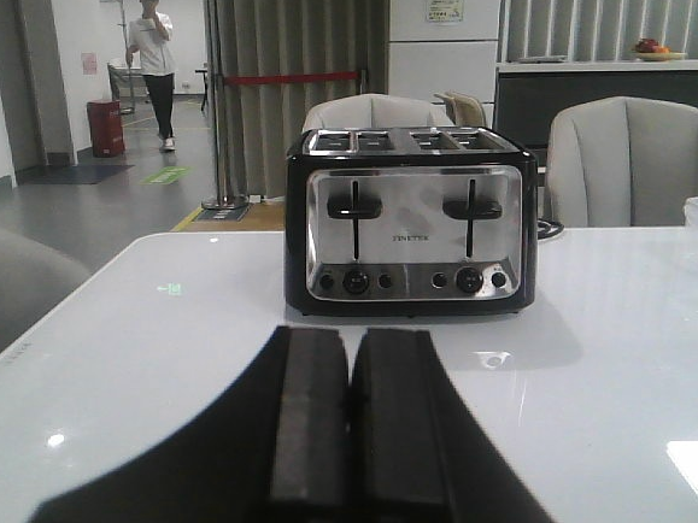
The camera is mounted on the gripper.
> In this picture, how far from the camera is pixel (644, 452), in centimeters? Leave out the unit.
41.4
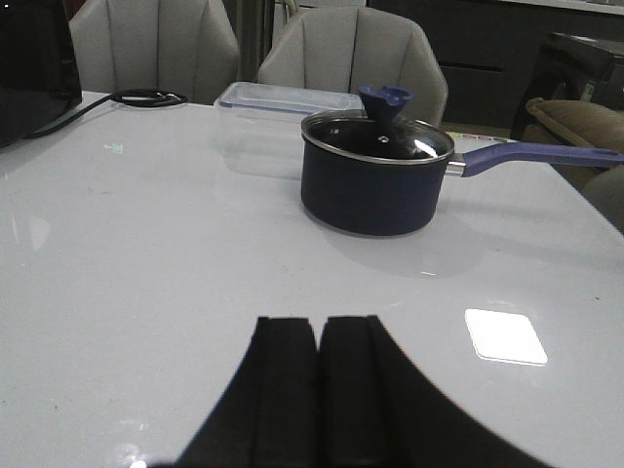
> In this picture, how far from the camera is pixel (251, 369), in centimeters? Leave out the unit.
9.4
